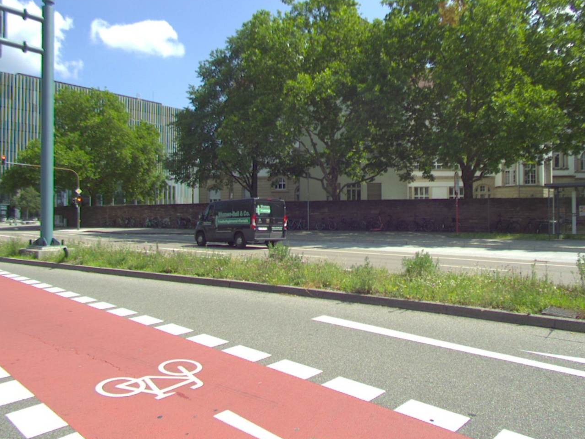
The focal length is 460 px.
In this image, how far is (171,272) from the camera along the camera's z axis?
9706mm

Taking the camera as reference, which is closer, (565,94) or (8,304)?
(8,304)

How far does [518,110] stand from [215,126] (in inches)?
830

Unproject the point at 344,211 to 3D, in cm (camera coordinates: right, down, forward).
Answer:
(392, -59, 3378)

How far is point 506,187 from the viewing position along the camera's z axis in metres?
54.5

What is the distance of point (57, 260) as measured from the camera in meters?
11.9

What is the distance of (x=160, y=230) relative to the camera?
1741 inches

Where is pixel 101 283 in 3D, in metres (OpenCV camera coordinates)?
(-3.77, 1.22, 9.38)

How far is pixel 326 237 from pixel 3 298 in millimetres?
20876

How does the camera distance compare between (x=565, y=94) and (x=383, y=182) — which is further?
(x=383, y=182)

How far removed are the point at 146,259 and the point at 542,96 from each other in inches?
784

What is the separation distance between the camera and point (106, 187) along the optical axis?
5947 cm

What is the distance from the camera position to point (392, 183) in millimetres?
43661

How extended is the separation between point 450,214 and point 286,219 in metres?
14.7

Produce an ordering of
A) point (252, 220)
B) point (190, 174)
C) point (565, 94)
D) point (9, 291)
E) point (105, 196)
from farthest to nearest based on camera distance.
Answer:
point (105, 196)
point (190, 174)
point (565, 94)
point (252, 220)
point (9, 291)

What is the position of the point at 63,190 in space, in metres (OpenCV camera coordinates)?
(-26.91, -3.42, 55.92)

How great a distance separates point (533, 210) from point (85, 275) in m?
26.3

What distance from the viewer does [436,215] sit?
3046cm

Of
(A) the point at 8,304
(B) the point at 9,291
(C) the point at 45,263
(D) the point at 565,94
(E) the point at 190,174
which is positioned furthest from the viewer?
(E) the point at 190,174

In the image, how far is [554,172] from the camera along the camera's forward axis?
5587cm

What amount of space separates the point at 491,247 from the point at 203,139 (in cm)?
2247

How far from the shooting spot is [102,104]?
179 ft
